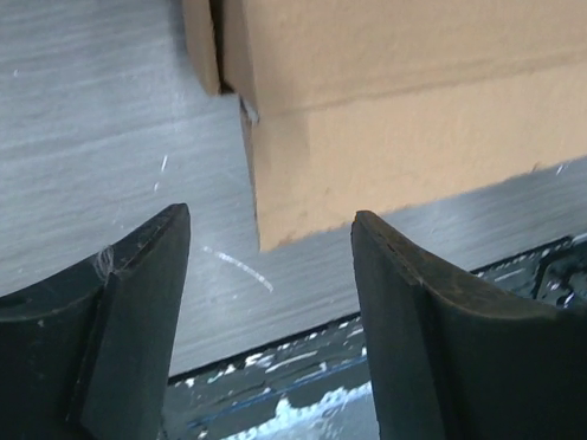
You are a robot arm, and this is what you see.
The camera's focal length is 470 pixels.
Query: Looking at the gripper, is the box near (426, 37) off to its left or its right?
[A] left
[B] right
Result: [B]
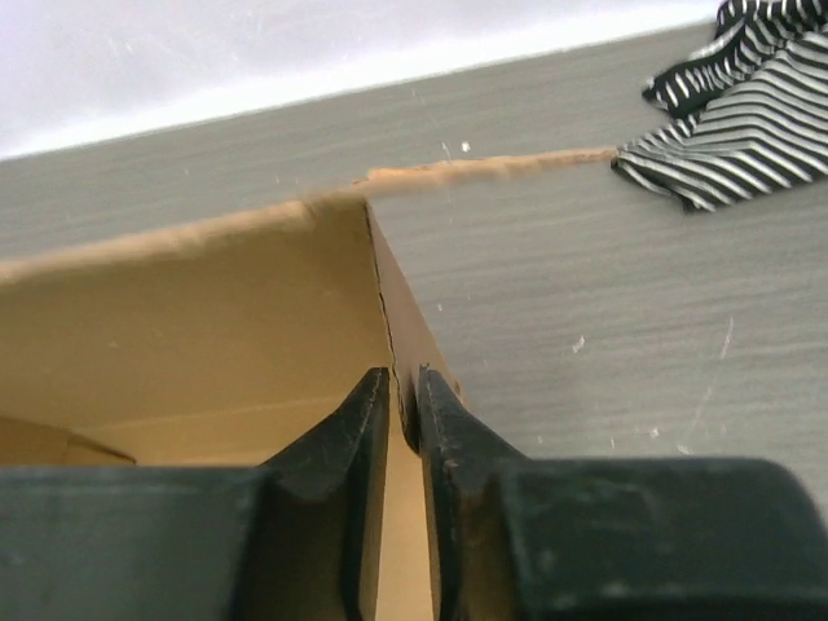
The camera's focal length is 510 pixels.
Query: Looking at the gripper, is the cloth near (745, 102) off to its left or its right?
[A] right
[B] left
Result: [A]
